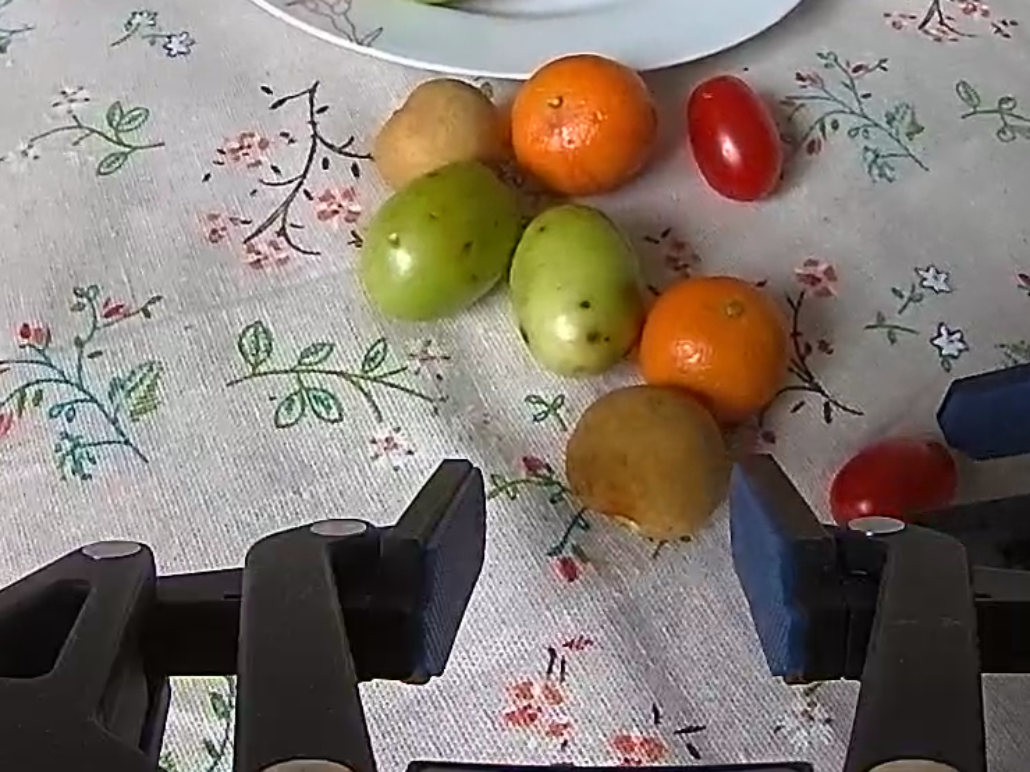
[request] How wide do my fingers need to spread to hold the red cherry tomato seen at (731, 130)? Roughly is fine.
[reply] Maybe 2 centimeters.
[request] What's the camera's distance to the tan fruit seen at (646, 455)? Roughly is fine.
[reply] Depth: 18 centimeters.
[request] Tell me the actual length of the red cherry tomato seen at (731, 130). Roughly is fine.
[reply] It comes to about 3 centimeters.
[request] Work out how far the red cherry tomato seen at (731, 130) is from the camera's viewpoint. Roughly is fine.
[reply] That's 24 centimeters.
